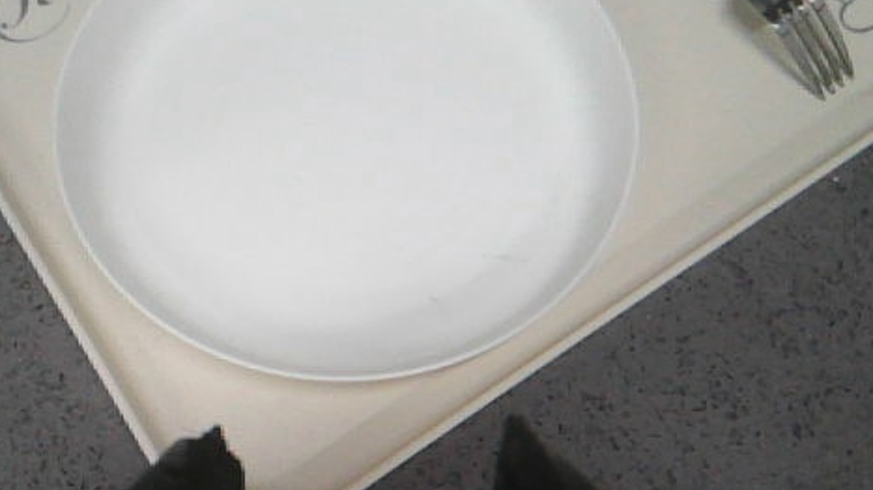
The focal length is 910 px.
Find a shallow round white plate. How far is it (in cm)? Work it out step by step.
Pixel: (348, 107)
Opposite edges: (57, 133), (636, 133)
Size in the image = 636 - 57 = 579 px
Real size ≈ 18.5 cm
Distance = focal length * real size / size in the image = 910 * 18.5 / 579 = 29.1 cm
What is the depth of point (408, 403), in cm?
27.4
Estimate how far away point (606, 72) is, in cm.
30.7
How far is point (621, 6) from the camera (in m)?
0.33
